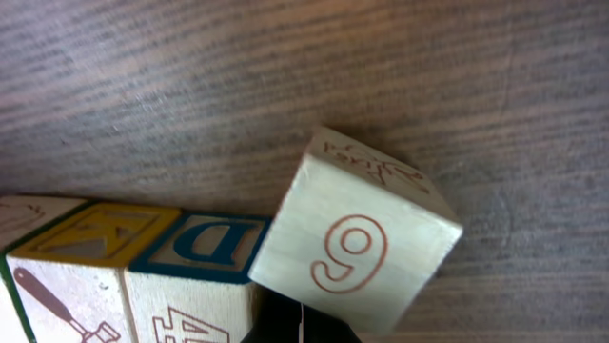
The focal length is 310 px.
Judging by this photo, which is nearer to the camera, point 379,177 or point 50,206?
point 379,177

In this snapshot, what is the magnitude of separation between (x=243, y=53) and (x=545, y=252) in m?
0.10

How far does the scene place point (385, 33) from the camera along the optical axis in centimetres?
7.1

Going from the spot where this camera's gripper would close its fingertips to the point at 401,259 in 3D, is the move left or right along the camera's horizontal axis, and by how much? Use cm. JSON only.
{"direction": "right", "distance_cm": 1.9}

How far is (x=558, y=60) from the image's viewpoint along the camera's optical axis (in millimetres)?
68

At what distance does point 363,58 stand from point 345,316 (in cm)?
5.8

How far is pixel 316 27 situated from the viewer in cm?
7.3

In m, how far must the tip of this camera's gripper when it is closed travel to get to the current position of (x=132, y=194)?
0.06

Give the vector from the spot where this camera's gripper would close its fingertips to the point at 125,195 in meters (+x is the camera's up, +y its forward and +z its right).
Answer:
(0.027, 0.001, -0.055)

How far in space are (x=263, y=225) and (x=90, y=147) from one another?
57mm

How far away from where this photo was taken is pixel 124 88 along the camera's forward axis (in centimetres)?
8.4

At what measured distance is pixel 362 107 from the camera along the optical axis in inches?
3.04

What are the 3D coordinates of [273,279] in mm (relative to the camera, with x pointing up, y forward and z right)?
(-22, 63, -6)

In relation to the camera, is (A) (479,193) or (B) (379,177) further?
(A) (479,193)

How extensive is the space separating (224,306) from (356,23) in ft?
0.23

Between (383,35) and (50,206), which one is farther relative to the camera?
(50,206)

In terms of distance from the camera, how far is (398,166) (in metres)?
0.07

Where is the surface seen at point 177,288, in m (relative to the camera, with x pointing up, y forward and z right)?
(-0.026, 0.068, -0.028)

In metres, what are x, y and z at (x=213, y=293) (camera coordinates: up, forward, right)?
(-0.027, 0.067, -0.019)

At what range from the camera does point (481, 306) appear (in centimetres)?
9.1

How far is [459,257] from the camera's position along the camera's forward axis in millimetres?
87

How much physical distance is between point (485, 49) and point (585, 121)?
0.097ft

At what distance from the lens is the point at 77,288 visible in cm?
7.2

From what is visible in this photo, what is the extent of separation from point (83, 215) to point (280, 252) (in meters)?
0.07
